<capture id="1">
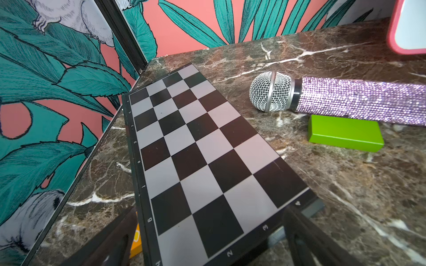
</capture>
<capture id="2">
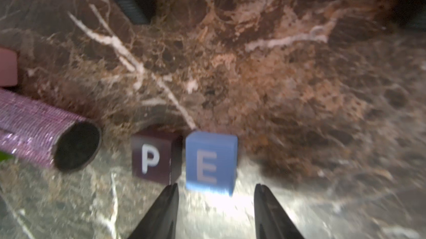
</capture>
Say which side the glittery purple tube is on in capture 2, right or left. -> Left
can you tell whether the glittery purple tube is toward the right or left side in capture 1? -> Right
